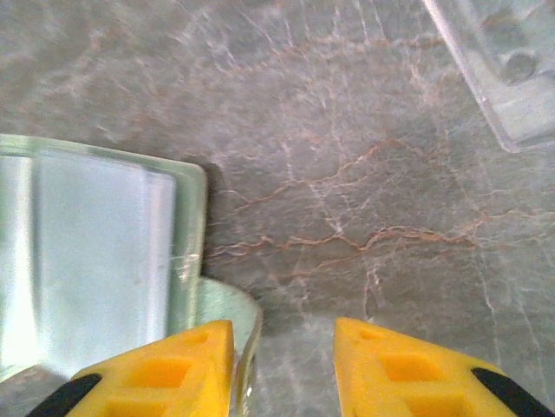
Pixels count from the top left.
viewer distance to the spot at <362, 49>:
3.8 inches
line length the spot at <362, 49> to the spot at <114, 308>:
5.0 inches
the spot at <231, 56> depth value:
4.4 inches
range the spot at <231, 56> to the spot at <249, 137>:
1.1 inches
the spot at <114, 308> distance from viewpoint:
5.1 inches
depth at the spot at <249, 137>:
4.5 inches
